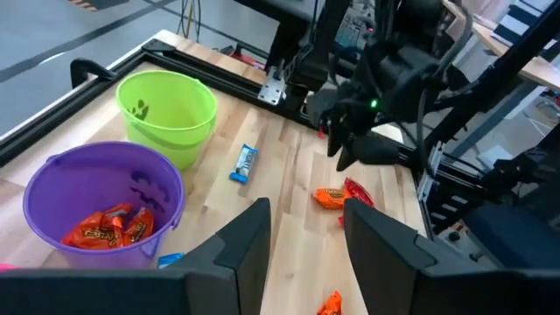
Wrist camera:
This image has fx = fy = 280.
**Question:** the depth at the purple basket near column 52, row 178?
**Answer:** about 30.5 centimetres

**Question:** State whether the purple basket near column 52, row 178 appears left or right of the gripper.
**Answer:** left

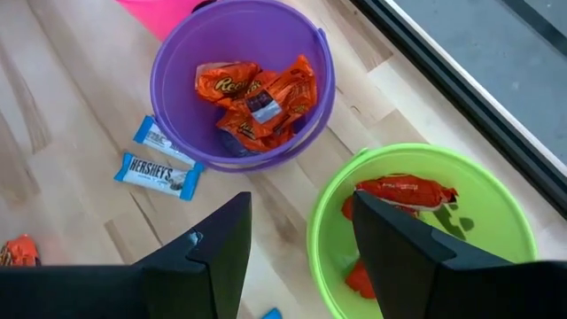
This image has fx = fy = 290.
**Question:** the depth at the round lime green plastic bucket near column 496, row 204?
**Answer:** about 20.1 centimetres

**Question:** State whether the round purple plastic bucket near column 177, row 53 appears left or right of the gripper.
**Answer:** left

